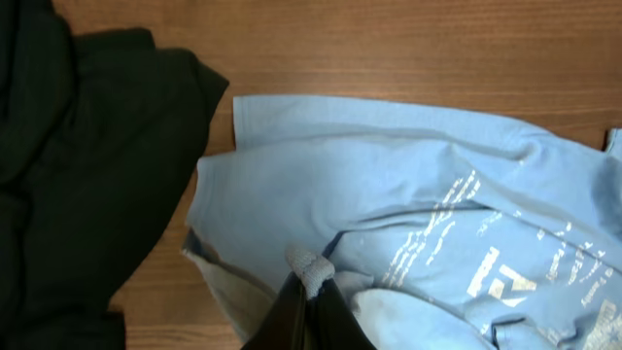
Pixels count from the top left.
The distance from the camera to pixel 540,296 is 34.4 cm.
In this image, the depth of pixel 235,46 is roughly 31.4 cm.
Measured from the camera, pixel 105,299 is 30.0 cm away.
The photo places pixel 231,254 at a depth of 31.3 cm.
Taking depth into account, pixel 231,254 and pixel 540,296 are 33.8 cm apart.
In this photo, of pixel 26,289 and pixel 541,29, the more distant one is pixel 541,29.
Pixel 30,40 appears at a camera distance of 28.0 cm.
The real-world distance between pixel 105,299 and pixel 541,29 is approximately 53.2 cm.
